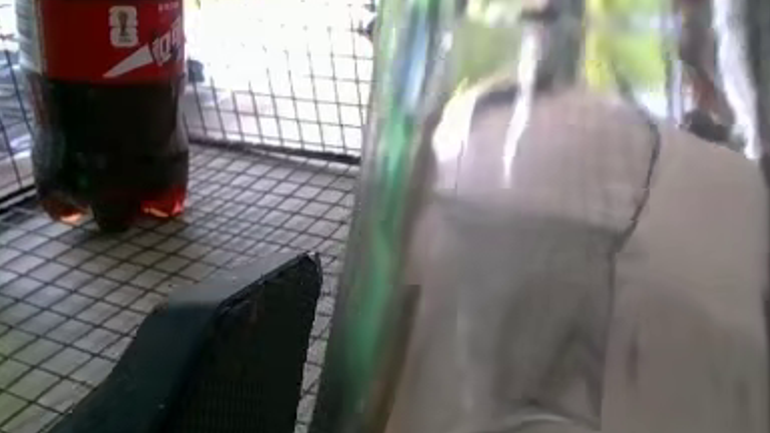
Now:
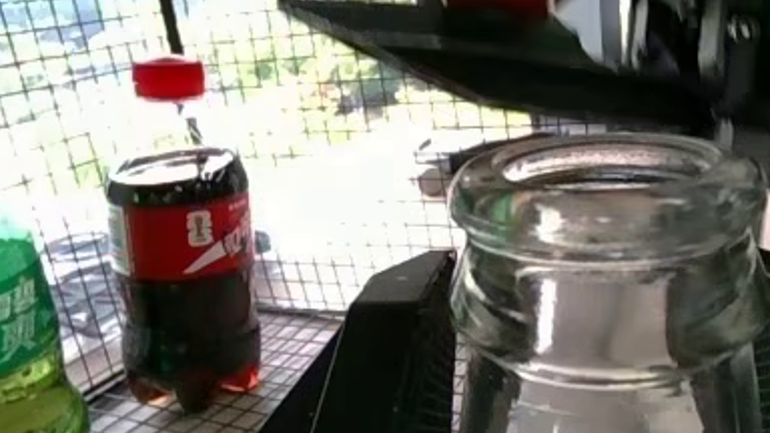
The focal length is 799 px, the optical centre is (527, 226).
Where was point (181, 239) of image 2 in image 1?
[102, 37]
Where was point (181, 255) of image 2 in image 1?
[101, 55]
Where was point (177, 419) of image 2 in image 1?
[92, 238]
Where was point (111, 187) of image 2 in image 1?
out of view
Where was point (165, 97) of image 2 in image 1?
out of view
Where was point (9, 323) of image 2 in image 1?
out of view
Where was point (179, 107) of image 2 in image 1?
out of view
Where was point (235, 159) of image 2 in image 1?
out of view
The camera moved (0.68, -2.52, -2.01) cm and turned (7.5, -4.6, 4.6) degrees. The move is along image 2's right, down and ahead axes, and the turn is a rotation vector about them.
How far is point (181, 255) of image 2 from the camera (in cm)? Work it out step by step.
Same point in image 1: (101, 55)
Lens distortion: small
Corrected for the turn = (101, 55) rotated by (-7.5, 4.6, -4.6) degrees = (179, 196)
Shift in y = 196 − 255 = -59 px
Pixels from centre = 196 − 226 = -30 px
Depth = (focal length × move down − pixels from centre × move ahead) ÷ shift = (799 × (-2.52) − (-30) × (-2.01)) ÷ (-59) = (-2013.48 − 60.3) ÷ (-59) = -2073.78 ÷ (-59) = 35.1 cm
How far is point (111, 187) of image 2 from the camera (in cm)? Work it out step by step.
Same point in image 1: out of view, so can't triangulate
Estimated depth ≈ 34.4 cm
